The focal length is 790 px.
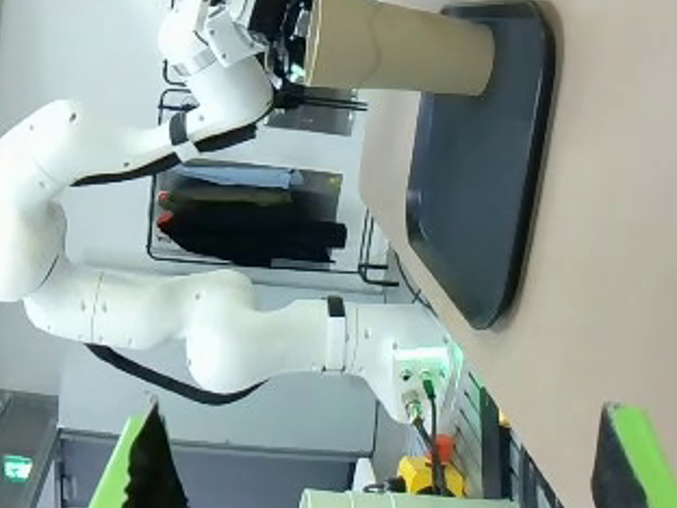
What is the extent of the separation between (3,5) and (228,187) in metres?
1.79

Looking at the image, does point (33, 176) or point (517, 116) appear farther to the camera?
point (33, 176)

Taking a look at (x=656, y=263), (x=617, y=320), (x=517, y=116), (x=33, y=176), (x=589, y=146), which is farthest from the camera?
(x=33, y=176)

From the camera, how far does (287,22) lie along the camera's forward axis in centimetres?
83.5

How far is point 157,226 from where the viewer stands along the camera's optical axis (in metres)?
4.50

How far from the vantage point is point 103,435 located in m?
4.71

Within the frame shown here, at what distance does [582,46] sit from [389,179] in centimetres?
57.6

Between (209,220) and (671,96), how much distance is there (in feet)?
13.35

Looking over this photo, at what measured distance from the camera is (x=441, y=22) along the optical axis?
0.65m

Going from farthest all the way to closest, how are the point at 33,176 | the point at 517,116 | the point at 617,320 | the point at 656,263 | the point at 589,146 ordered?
the point at 33,176, the point at 517,116, the point at 589,146, the point at 617,320, the point at 656,263

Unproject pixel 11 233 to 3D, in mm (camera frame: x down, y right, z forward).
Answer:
(-24, -448, 1019)

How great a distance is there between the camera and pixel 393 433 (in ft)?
15.23

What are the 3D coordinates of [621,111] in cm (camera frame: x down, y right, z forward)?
(-8.2, 16.5, 43.4)

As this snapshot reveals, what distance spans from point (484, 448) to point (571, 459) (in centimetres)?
51.5

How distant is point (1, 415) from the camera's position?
14.934ft

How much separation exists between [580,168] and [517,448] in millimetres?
508

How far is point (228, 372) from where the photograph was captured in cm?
109.2

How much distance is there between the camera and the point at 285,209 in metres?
4.41

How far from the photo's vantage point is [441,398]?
1.12 m

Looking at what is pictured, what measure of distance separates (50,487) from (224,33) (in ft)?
13.84

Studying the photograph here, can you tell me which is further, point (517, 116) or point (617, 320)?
point (517, 116)

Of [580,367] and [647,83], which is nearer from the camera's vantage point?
[647,83]

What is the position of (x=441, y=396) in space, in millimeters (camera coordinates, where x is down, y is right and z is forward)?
(207, 148, 1123)
